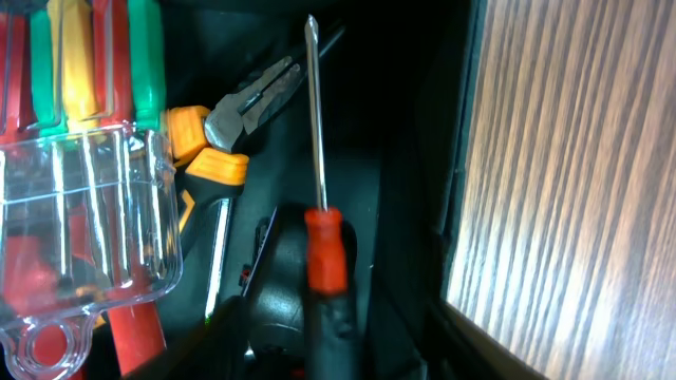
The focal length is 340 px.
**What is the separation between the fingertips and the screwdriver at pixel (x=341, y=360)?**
roughly 1.8 centimeters

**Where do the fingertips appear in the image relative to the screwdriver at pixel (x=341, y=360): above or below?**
above

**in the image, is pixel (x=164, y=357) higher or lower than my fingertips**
lower

